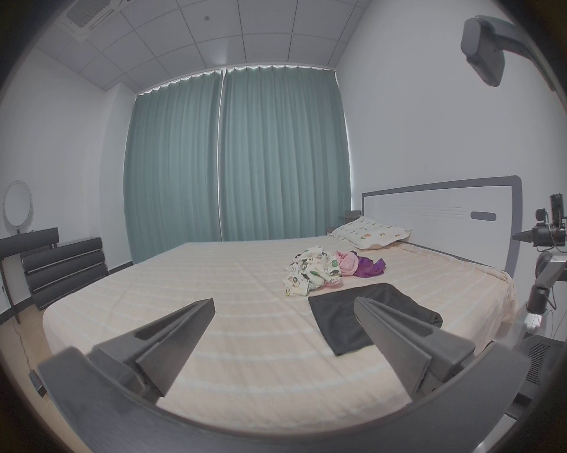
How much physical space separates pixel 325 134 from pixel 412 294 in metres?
2.017

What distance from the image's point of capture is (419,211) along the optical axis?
85.4 centimetres

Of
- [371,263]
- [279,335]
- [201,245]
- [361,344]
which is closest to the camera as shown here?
[361,344]

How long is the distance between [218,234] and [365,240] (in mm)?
1609

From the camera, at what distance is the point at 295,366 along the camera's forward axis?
243 millimetres

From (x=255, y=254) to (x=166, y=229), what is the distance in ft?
5.098

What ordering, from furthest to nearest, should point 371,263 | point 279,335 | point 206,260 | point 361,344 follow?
point 206,260 > point 371,263 > point 279,335 > point 361,344

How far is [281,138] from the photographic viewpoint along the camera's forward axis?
1.752 metres

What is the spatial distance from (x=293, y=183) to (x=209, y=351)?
1794mm

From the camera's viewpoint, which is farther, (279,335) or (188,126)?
(188,126)

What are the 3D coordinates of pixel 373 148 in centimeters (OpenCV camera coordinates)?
(92.1, -79.3, 131.3)

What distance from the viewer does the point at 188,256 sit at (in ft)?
3.316

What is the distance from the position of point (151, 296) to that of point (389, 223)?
1644 mm

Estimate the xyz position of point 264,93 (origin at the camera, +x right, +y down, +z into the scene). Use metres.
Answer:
(-0.250, -1.805, 1.653)

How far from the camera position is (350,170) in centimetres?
183.3

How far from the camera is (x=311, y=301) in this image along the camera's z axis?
0.449 meters

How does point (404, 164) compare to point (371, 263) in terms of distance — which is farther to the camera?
point (404, 164)

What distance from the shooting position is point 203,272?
0.736 meters

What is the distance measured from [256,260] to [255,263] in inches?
2.19

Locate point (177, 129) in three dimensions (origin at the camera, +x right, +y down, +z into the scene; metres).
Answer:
(-1.442, -1.324, 1.602)

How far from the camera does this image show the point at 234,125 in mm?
1675

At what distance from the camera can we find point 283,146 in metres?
1.767

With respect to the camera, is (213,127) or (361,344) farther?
(213,127)
